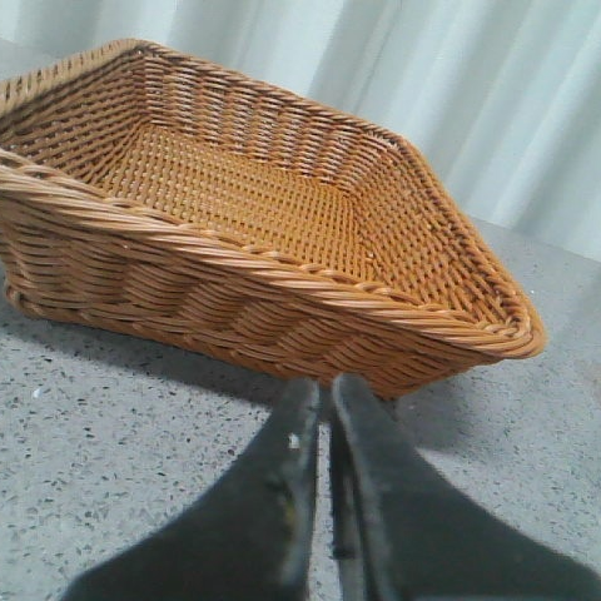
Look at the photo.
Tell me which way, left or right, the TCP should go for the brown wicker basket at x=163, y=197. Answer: left
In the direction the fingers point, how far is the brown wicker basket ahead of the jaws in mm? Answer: 256 millimeters
